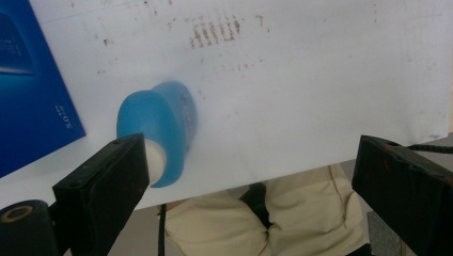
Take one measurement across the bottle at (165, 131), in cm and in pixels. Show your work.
True size ≈ 6.8 cm
Edges: (137, 92), (184, 158)
Size in the image = √((184 - 137)² + (158 - 92)²) = 81 px
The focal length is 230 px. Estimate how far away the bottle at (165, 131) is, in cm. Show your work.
Distance = focal length × true size / size in the image = 230 × 6.8 / 81 = 19.3 cm
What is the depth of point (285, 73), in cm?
33.4
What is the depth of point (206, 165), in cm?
36.4
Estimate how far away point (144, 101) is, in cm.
18.6
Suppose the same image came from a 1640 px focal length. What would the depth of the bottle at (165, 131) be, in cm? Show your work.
Distance = focal length × true size / size in the image = 1640 × 6.8 / 81 = 137.7 cm
